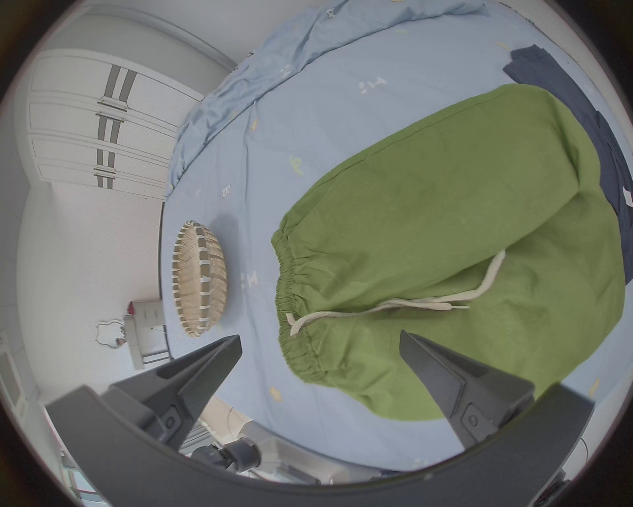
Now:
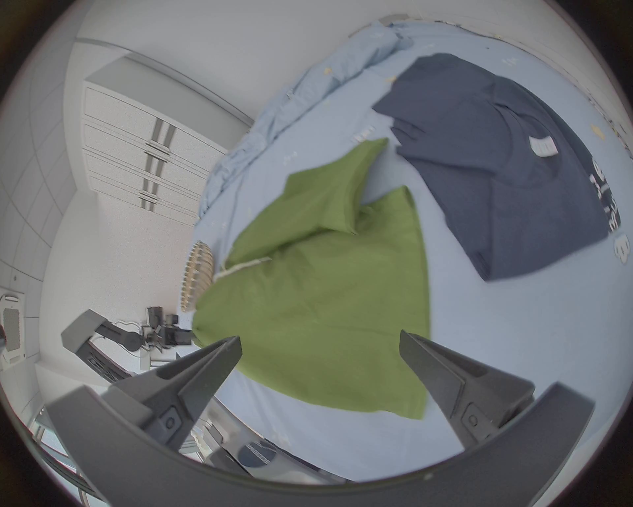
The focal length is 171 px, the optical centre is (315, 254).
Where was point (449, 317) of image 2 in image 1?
out of view
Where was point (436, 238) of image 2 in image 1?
out of view
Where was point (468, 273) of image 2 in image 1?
out of view
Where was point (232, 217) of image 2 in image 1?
[246, 176]
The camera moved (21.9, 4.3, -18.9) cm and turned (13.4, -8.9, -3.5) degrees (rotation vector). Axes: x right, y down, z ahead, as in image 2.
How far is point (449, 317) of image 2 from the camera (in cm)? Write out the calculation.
Same point in image 1: out of view, so can't triangulate
Depth ≈ 13.4 cm
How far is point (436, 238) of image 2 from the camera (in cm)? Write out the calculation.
Same point in image 1: out of view, so can't triangulate
Depth ≈ 16.4 cm
